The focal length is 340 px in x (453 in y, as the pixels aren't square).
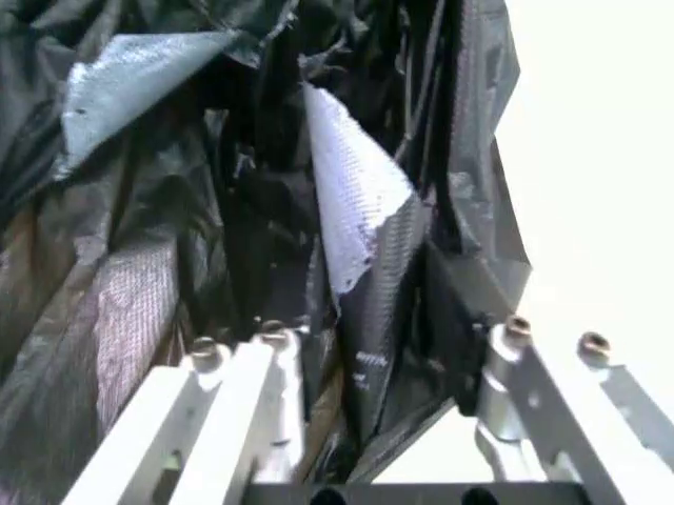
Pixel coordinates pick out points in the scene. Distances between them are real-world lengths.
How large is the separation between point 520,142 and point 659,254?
134mm

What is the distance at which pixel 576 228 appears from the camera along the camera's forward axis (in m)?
0.274

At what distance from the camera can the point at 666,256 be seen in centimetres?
27.0

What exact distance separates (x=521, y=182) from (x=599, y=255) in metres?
0.083

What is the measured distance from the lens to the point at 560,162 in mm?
262

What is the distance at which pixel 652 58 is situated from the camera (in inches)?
9.18

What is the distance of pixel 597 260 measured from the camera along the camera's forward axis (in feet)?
0.915

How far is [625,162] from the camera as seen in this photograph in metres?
0.255

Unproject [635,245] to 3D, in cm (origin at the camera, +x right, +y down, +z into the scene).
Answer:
(24.3, -0.5, 27.1)

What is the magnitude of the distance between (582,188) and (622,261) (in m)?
0.061

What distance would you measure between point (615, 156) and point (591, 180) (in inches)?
0.76

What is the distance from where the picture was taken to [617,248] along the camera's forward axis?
0.899 ft

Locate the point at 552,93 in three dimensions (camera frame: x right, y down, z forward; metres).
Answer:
(0.161, -0.089, 0.249)

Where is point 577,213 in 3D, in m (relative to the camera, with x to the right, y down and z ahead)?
(0.196, -0.025, 0.271)

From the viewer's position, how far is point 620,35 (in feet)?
0.762

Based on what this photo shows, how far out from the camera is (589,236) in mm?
274

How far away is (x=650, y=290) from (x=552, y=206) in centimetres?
10.2
